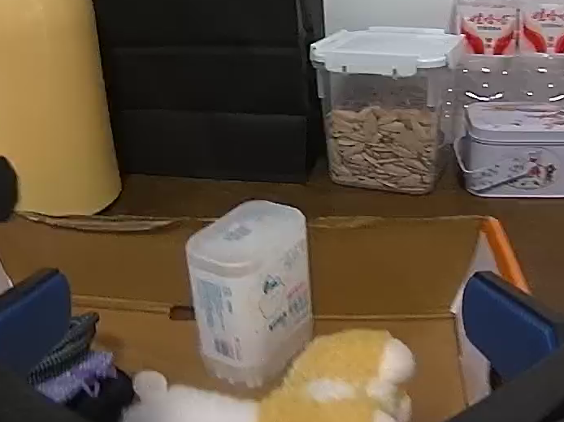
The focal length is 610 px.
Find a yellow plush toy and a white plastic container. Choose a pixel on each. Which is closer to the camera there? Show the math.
Yellow plush toy: at (341, 386), depth ≈ 22.5 cm
White plastic container: at (251, 295), depth ≈ 28.0 cm
Comparison: 22.5 < 28.0
Closer to the camera: yellow plush toy
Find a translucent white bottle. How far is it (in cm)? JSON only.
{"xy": [481, 17], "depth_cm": 53.0}
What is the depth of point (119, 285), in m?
0.372
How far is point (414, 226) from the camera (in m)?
0.327
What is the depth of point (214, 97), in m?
0.555
